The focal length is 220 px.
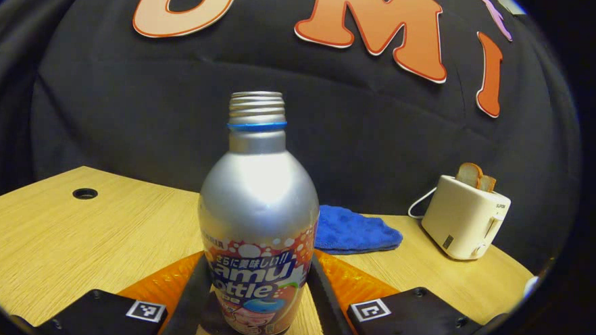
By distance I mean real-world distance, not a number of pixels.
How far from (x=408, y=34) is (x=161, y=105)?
21.29 inches

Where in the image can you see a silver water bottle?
(259, 203)

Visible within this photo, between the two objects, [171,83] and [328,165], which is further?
[328,165]

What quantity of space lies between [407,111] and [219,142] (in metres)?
0.389

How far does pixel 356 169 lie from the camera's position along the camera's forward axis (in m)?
0.436

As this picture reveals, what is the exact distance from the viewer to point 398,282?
0.242 metres

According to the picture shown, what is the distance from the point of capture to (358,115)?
0.391 meters

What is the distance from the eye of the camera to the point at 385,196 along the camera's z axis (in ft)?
1.592

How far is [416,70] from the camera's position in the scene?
368 mm

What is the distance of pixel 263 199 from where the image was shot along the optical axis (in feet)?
0.289

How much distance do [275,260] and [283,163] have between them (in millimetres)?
52

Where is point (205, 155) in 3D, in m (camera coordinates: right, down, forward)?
(-0.172, -0.026, 0.375)

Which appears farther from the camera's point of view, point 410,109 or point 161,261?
point 410,109

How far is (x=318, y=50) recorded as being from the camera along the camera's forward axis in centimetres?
33.2

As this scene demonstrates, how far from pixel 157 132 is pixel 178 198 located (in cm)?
15.0

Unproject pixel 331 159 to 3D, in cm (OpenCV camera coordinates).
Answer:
(6.6, -1.7, 41.7)

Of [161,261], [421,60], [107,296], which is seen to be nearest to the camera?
[107,296]

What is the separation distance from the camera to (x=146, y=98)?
1.021 ft
